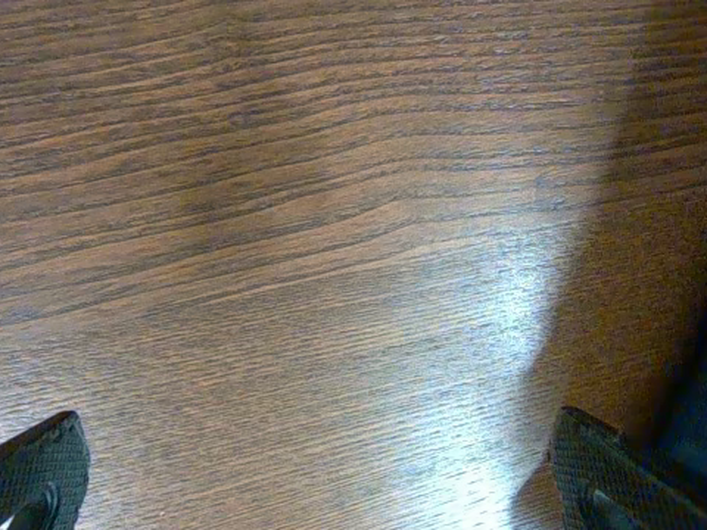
Input: I'd like to know which is nearer the camera: the spot at column 672, row 28 or the spot at column 25, row 315.
Output: the spot at column 25, row 315
Input: How far off is the spot at column 346, row 94 from whoever took this picture, in millimetres?
Output: roughly 127 millimeters
Input: Distance of the spot at column 218, row 507 from the lens, in millimetres?
Output: roughly 148 millimeters
Input: What is the distance between the spot at column 672, row 28 and the spot at column 218, row 507, measured point to point, in millimetres?
Output: roughly 201 millimeters
Input: Where along the depth axis is the spot at column 255, row 421, counting from the camera, in millimetres?
Output: roughly 144 millimeters
Input: I want to know how far the spot at column 249, row 168 is from the spot at column 25, row 315. Use millimetres.
Output: roughly 70 millimeters
Input: Tell me the distance from the viewpoint to the spot at column 249, row 168. Use millimetres.
Output: roughly 125 millimeters
